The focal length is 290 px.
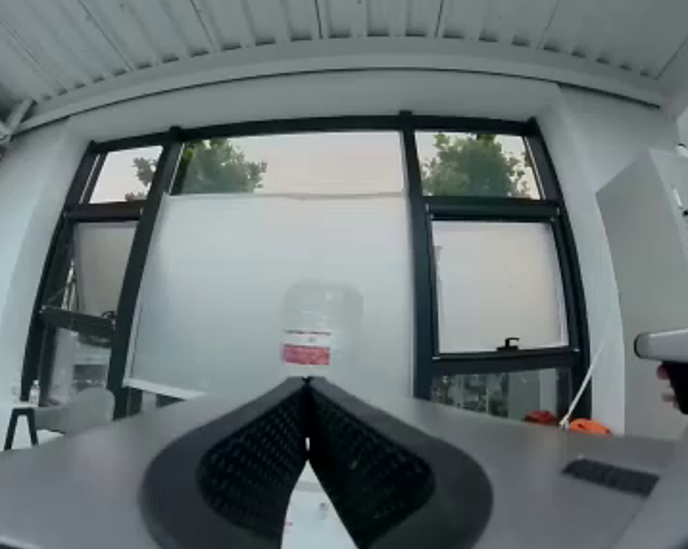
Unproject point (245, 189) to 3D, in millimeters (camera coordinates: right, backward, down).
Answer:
(-636, -1736, -551)

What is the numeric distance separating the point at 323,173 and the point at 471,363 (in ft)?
4.468

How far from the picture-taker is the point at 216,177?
1.775 meters

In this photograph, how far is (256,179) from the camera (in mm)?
1751

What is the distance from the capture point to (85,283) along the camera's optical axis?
64.13 inches

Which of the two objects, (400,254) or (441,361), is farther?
(400,254)

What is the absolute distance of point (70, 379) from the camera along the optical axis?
1.514 metres

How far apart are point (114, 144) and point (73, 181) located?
470mm

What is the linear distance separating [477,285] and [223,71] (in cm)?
196.8

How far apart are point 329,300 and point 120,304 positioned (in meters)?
1.434

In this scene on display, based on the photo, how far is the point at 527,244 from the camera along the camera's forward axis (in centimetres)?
155.6

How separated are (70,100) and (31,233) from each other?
1164 millimetres

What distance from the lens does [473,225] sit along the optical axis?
1585 millimetres

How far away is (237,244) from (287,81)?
1071 millimetres

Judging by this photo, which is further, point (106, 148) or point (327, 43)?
point (106, 148)

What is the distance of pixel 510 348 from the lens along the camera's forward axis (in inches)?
56.09

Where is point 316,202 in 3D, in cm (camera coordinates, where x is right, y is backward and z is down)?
(-16.1, -167.0, -42.7)

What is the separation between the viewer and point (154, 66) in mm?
1473

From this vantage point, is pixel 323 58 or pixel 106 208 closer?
pixel 323 58

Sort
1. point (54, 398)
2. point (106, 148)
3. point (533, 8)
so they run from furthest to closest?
point (106, 148)
point (54, 398)
point (533, 8)

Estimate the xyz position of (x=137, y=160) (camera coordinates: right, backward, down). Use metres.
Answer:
(-1.670, -1.864, -0.908)

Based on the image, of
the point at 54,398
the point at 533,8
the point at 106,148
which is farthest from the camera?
the point at 106,148

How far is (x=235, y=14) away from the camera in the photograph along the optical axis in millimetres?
1217
